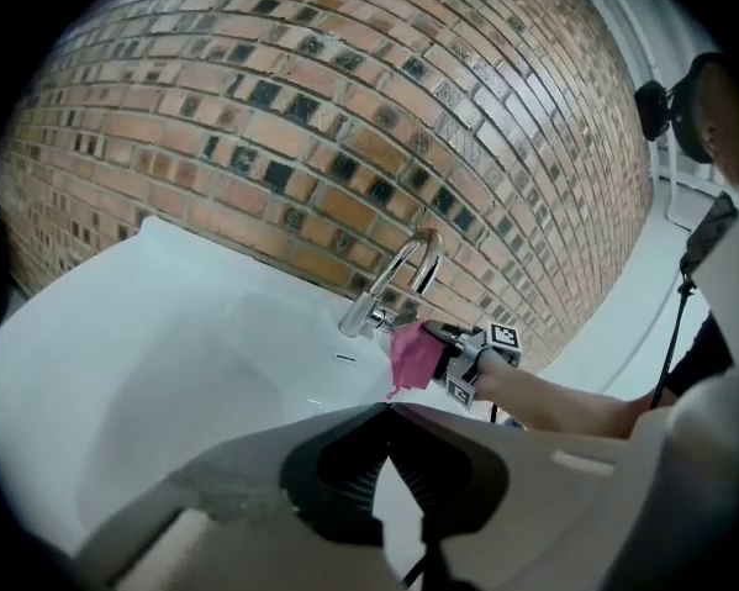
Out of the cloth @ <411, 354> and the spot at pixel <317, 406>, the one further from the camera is the cloth @ <411, 354>.
